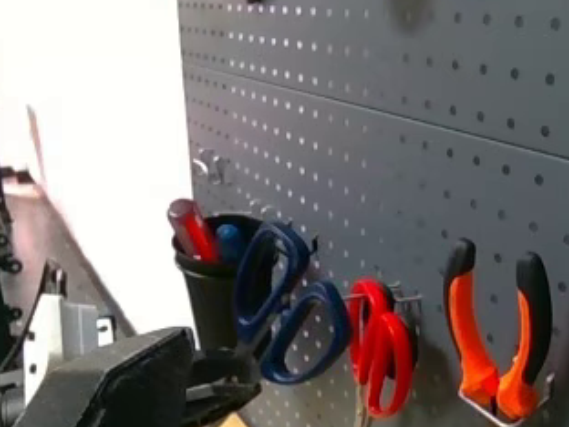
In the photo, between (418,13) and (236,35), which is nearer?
(418,13)

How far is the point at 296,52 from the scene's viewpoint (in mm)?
539

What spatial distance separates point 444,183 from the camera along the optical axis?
1.288ft

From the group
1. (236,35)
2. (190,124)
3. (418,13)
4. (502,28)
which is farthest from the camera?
(190,124)

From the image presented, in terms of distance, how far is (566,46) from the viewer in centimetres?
30.0

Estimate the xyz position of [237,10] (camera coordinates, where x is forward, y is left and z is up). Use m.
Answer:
(0.624, 0.036, 0.166)

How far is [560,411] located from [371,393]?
140 millimetres

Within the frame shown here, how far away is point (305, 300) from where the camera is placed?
1.581 feet

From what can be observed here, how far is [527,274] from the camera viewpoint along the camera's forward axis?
0.301m

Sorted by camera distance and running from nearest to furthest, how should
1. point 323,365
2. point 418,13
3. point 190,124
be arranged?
point 418,13 < point 323,365 < point 190,124

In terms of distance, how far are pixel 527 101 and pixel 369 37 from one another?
0.466 feet

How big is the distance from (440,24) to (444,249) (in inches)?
4.72

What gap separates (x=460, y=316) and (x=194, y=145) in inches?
20.14

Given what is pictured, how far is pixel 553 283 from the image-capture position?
0.321 m

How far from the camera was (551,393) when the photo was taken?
33.0 cm

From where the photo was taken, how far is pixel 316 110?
520mm

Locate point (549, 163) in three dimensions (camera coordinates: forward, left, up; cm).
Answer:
(31.6, -11.9, 2.3)

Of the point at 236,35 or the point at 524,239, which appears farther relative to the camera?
the point at 236,35

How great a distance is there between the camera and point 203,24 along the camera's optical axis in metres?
0.711

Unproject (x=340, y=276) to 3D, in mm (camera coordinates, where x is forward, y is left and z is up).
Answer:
(528, -41, -47)

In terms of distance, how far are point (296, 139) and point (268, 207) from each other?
9.0cm

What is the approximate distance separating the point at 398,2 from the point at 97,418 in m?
0.372

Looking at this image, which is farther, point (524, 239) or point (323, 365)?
point (323, 365)
